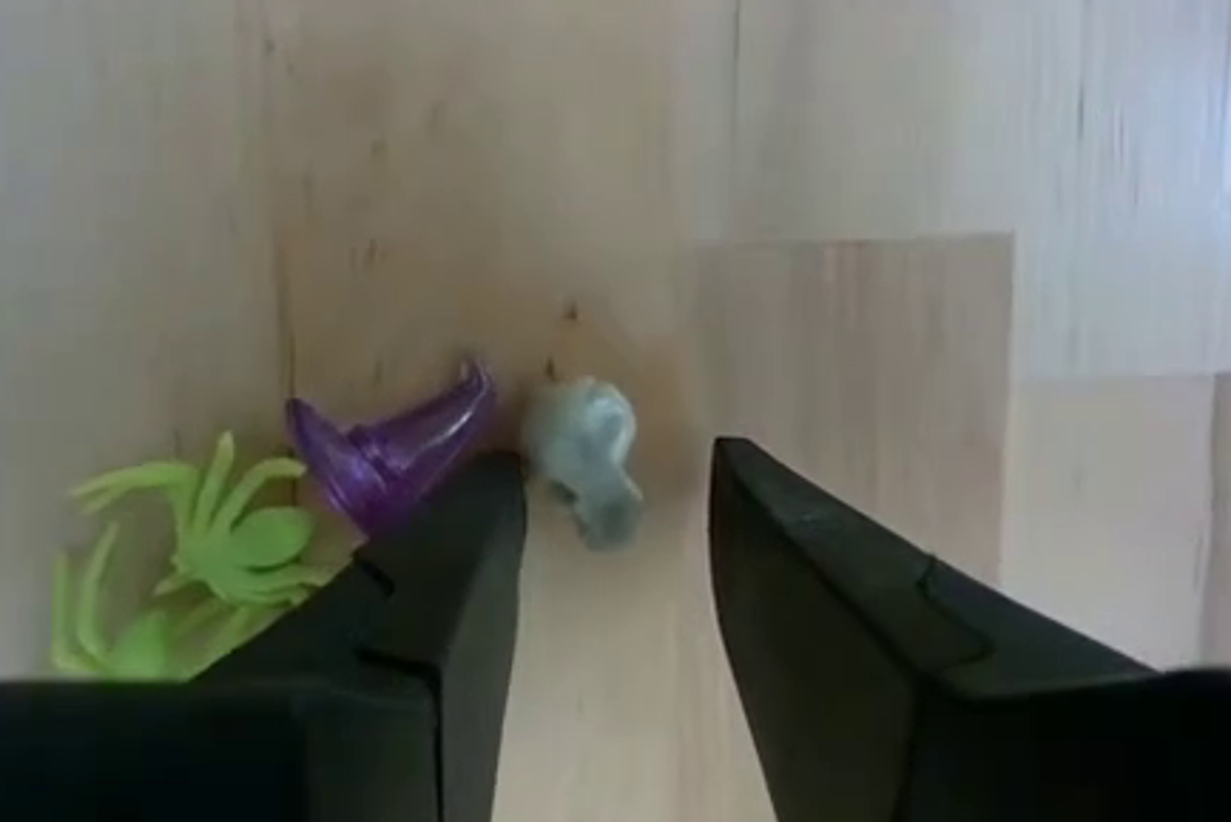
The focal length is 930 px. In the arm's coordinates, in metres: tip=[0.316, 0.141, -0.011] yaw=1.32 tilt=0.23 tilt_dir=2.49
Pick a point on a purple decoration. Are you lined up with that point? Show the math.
Purple decoration: pixel (376, 465)
Going straight down, the gripper lands at: (634, 494)
Offset right in the image ~ -0.029 m
Offset up in the image ~ 0.007 m
Image right, in the arm's axes = (cos(yaw), sin(yaw)) = (cos(1.32), sin(1.32)) = (0.248, 0.969)
Image up, in the arm's axes = (-sin(yaw), cos(yaw)) = (-0.969, 0.248)
Move = offset right * image right + offset up * image up = -0.029 * (0.248, 0.969) + 0.007 * (-0.969, 0.248) = (-0.014, -0.026) m
New position = tip + move = (0.316, 0.141) + (-0.014, -0.026) = (0.302, 0.115) m
Length of the move = sqrt((-0.014)**2 + (-0.026)**2) = 0.030 m
Lined up (within 0.02 m)? 0.030 >= 0.02, so no
